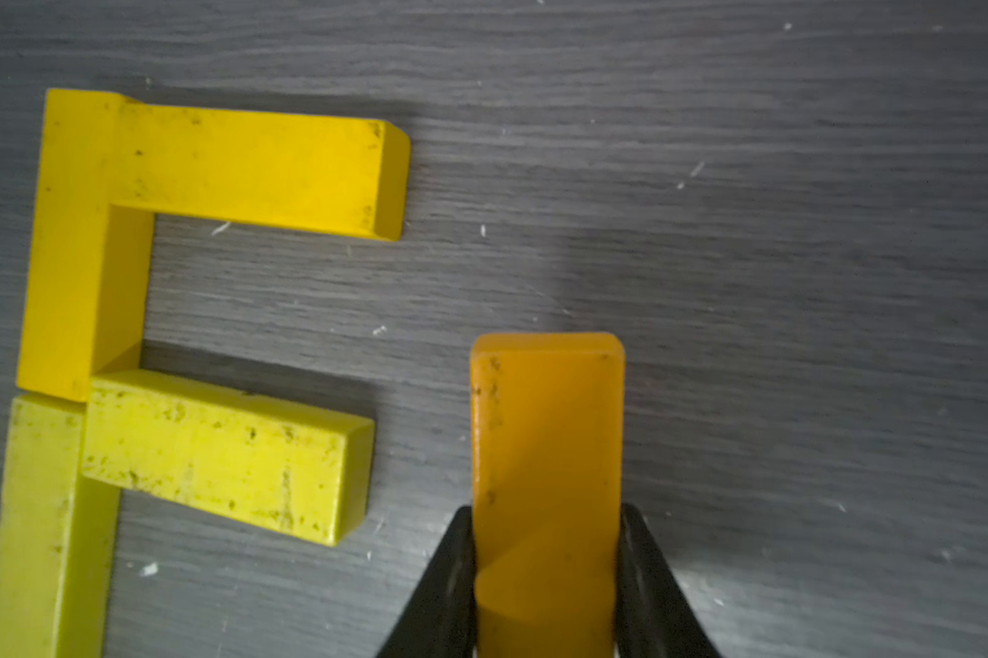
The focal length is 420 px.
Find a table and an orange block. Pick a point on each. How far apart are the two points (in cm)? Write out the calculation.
Table: pixel (882, 233), depth ≈ 10.3 cm
Orange block: pixel (548, 415), depth ≈ 7.5 cm
Offset in the image plane ≈ 8.9 cm
Depth offset = 10.3 − 7.5 = 2.8 cm
Total distance = √(offset in the image plane² + depth offset²) = √(8.9² + 2.8²) = 9.3 cm
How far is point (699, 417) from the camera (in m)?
0.11
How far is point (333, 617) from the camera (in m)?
0.13
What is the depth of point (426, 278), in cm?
12.5
